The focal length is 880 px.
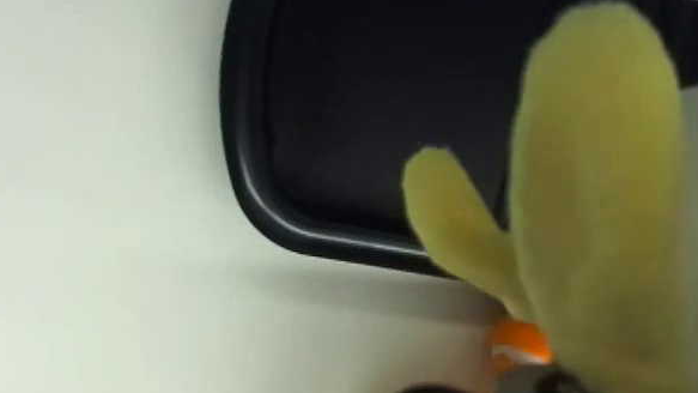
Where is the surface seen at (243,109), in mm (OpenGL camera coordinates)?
(-36, 30, -318)

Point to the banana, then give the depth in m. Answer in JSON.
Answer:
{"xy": [601, 227], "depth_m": 0.122}

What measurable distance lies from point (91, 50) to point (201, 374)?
0.132 metres

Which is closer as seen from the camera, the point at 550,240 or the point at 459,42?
the point at 550,240

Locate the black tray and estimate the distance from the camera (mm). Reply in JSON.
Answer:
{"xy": [400, 70], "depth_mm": 350}

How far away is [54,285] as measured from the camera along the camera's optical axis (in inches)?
13.56

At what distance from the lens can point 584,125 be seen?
0.123m

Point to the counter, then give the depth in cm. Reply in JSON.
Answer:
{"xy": [5, 284], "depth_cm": 34.1}

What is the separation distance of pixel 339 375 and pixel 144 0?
0.550 ft

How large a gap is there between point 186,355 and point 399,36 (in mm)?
153

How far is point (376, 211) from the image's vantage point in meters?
0.358

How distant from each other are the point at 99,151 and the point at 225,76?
0.194 feet

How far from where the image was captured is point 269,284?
36.0cm

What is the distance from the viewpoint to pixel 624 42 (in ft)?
0.404

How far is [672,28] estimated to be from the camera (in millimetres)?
369

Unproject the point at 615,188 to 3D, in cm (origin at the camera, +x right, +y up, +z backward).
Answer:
(3.8, 0.1, -12.0)

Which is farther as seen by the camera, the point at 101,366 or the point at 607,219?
the point at 101,366

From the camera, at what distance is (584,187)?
122mm

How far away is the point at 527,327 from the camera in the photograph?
34.9cm

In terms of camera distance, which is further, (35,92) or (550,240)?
(35,92)
